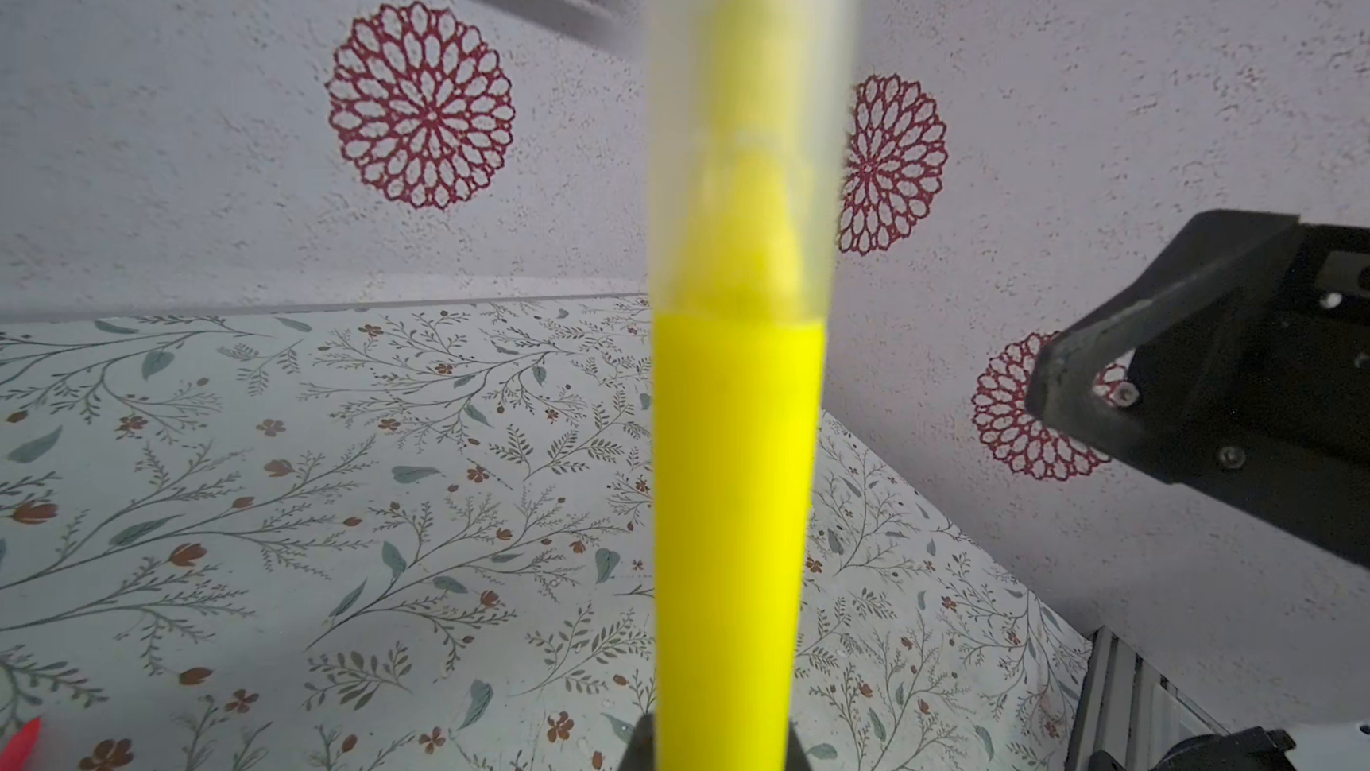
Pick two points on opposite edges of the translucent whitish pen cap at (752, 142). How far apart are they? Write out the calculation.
True size ≈ 1.5 cm
Opposite edges: (649, 141), (843, 143)
Apparent size = sqrt((843 - 649)^2 + (143 - 141)^2) = 194 px
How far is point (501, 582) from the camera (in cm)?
37.6
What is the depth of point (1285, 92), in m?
0.48
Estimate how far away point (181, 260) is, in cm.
44.5
